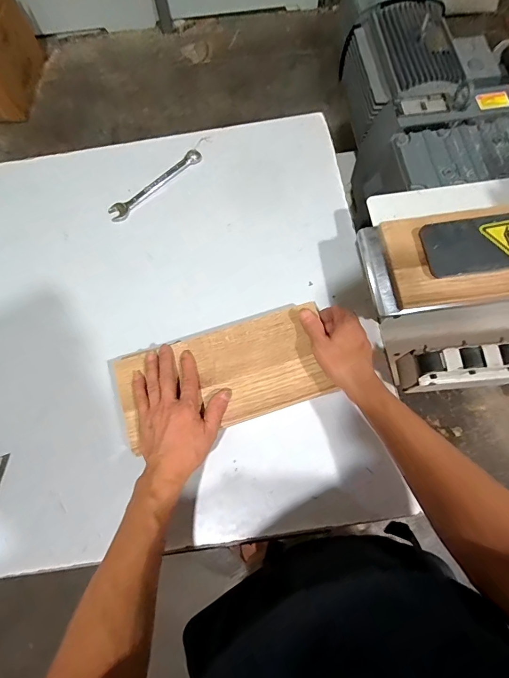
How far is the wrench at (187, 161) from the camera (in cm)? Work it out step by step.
Opposite edges: (111, 217), (201, 154)
Actual size across the line of sight ~ 19.4 cm
Apparent size = sqrt((201 - 111)**2 + (217 - 154)**2) = 110 px
Focal length ~ 370 px
Depth = focal length * actual size / apparent size = 370 * 19.4 / 110 = 65.3 cm
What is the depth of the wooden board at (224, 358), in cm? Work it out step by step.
Opposite edges: (120, 407), (311, 348)
Actual size across the line of sight ~ 27.7 cm
Apparent size = sqrt((311 - 120)**2 + (407 - 348)**2) = 200 px
Depth = focal length * actual size / apparent size = 370 * 27.7 / 200 = 51.2 cm
